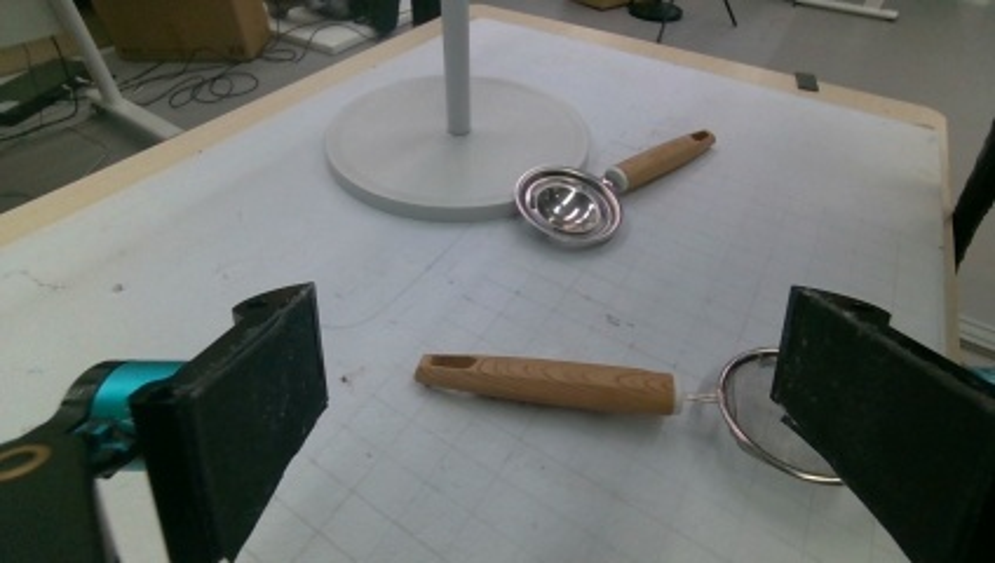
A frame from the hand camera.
(1) How long is the wooden handle at 543,381 in actual size? Use a full sentence.
Solution: Taking its longest dimension, the wooden handle at 543,381 measures about 11.9 cm.
(2) I'm about to grab the wooden handle at 543,381. How wide is it? Use a full sentence.
Solution: Edge to edge, the wooden handle at 543,381 spans 2.1 cm.
(3) Report the depth value at the wooden handle at 543,381. Use a full sentence.
Solution: In camera coordinates, the wooden handle at 543,381 has a depth of 23.1 cm.
